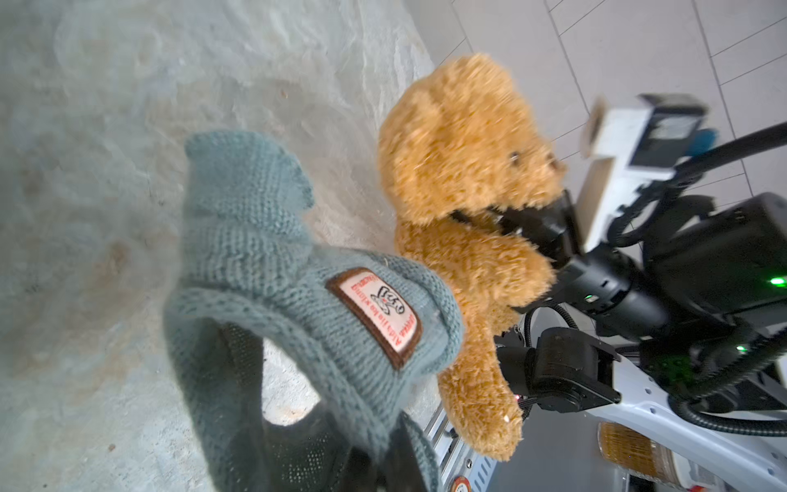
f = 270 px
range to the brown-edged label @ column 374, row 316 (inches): 3.4
